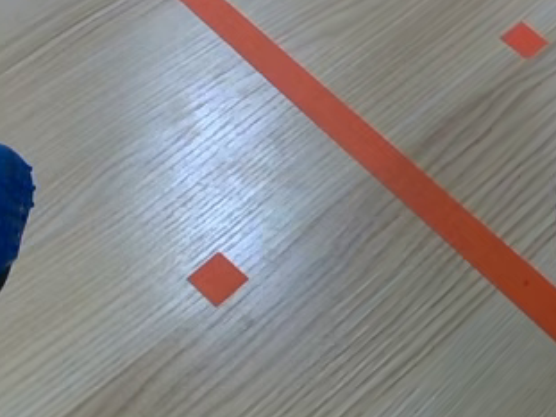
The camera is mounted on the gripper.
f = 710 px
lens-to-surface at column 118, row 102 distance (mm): 368
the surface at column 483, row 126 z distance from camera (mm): 360
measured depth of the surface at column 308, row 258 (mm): 326
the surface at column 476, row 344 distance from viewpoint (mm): 307
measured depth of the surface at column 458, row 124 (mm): 360
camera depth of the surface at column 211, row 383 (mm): 300
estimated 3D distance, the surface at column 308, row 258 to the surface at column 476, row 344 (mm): 80
